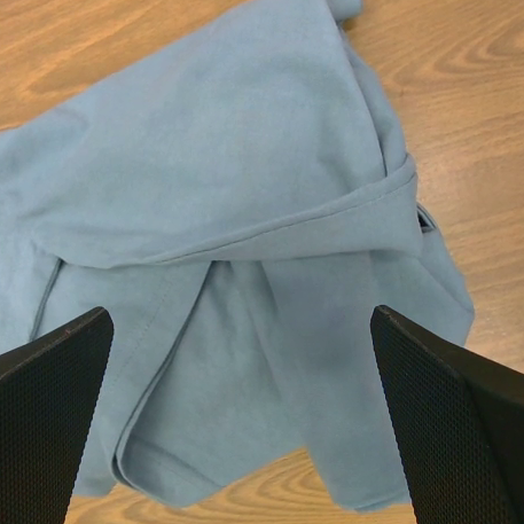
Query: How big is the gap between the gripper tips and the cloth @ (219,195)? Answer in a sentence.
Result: The fingertips are 3.5 in from the cloth @ (219,195).
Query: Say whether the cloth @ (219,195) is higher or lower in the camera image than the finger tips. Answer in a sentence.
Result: The cloth @ (219,195) is higher in the camera image.
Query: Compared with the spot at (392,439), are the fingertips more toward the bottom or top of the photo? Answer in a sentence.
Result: The fingertips are nearer the top of the photo than the spot at (392,439).
